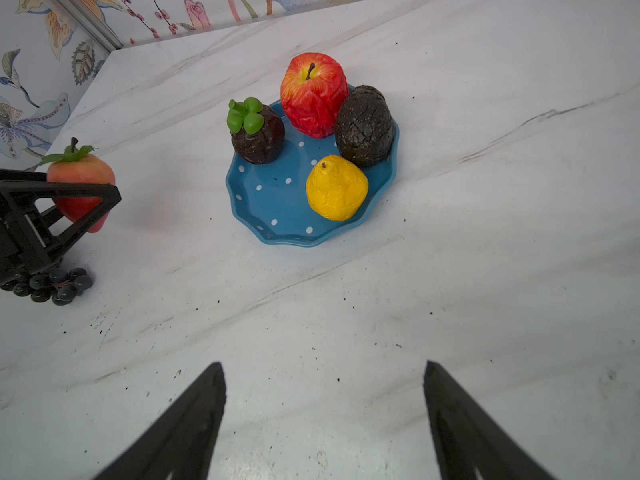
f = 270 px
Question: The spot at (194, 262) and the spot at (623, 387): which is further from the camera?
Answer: spot at (194, 262)

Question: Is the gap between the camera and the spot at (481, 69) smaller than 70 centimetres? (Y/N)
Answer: Y

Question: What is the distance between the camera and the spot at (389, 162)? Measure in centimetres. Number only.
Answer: 26.0

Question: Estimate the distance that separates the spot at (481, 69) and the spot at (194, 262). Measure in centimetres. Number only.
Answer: 38.6

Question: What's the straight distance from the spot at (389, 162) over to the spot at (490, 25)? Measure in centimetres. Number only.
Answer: 21.7

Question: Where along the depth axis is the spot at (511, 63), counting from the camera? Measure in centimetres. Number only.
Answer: 28.0

